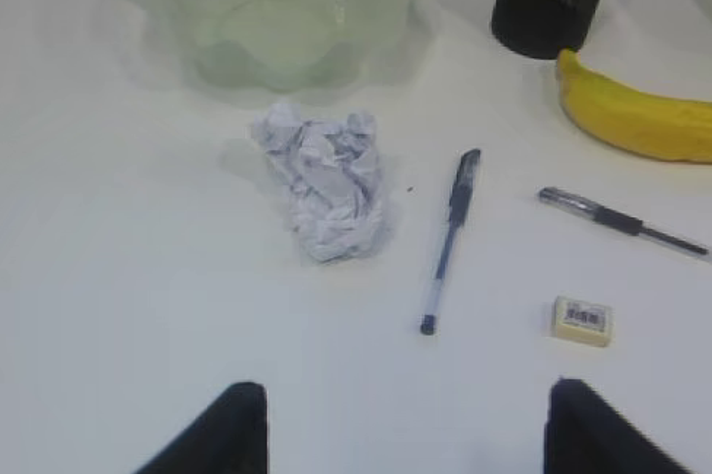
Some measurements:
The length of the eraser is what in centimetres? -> 3.3
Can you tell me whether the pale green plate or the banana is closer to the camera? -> banana
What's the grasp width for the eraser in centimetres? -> 2.3
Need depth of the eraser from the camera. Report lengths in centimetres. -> 40.6
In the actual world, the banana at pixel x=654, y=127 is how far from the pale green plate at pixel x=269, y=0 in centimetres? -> 31.7
